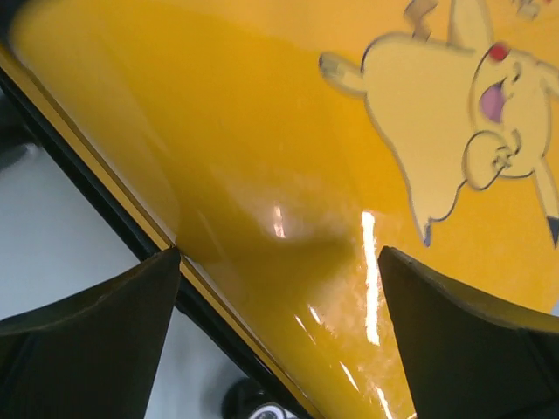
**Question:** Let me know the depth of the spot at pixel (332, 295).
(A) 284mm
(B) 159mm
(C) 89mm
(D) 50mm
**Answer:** (B)

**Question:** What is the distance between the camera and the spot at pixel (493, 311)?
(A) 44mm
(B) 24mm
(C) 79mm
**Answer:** (C)

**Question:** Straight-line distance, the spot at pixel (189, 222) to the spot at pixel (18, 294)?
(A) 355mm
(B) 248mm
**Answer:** (B)

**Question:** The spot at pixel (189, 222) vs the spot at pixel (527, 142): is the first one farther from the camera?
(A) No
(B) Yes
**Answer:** (A)

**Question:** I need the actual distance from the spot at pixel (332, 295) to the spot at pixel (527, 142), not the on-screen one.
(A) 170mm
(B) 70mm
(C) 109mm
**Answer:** (A)

